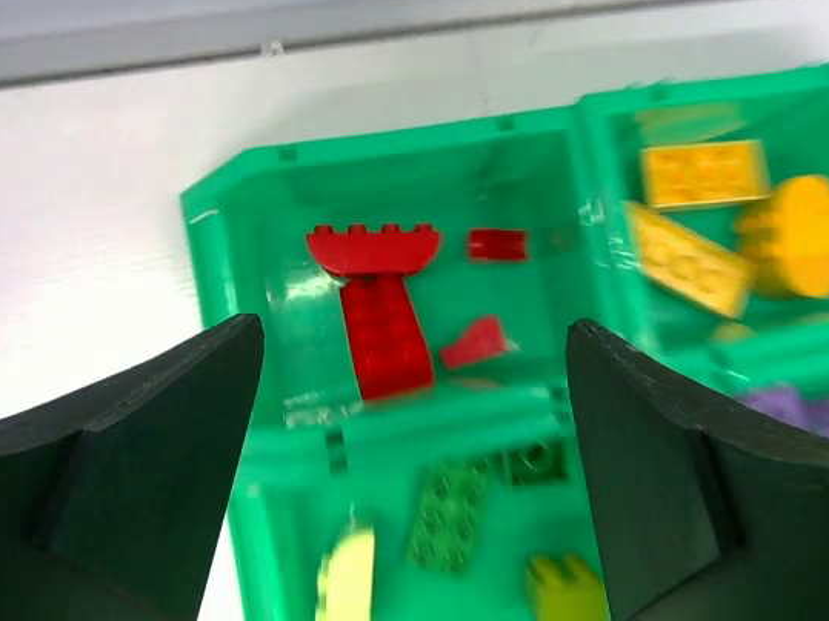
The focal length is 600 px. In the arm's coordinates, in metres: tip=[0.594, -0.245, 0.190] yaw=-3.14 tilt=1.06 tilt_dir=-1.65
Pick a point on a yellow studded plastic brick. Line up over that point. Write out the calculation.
Yellow studded plastic brick: at (679, 259)
Where the gripper would land: (382, 344)
Gap right in the image: about 0.155 m
Gap up in the image: about 0.047 m
Image right, in the arm's axes = (cos(yaw), sin(yaw)) = (cos(-3.14), sin(-3.14)) = (-1.000, -0.002)
Image up, in the arm's axes = (-sin(yaw), cos(yaw)) = (0.002, -1.000)
Move = gap right * image right + gap up * image up = 0.155 * (-1.000, -0.002) + 0.047 * (0.002, -1.000) = (-0.155, -0.047) m
Goal = tip + move = (0.594, -0.245) + (-0.155, -0.047) = (0.439, -0.292) m
Length of the move = sqrt((-0.155)^2 + (-0.047)^2) = 0.162 m
Already lined up (within 0.02 m)? 0.162 >= 0.02, so no
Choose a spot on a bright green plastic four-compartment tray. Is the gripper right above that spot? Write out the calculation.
Bright green plastic four-compartment tray: at (552, 174)
Where the gripper would land: (382, 344)
Gap right in the image: about 0.076 m
Gap up in the image: about 0.078 m
Image right, in the arm's axes = (cos(yaw), sin(yaw)) = (cos(-3.14), sin(-3.14)) = (-1.000, -0.002)
Image up, in the arm's axes = (-sin(yaw), cos(yaw)) = (0.002, -1.000)
Move = gap right * image right + gap up * image up = 0.076 * (-1.000, -0.002) + 0.078 * (0.002, -1.000) = (-0.076, -0.078) m
Goal = tip + move = (0.594, -0.245) + (-0.076, -0.078) = (0.518, -0.323) m
Length of the move = sqrt((-0.076)^2 + (-0.078)^2) = 0.109 m
Lined up (within 0.02 m)? 0.109 >= 0.02, so no
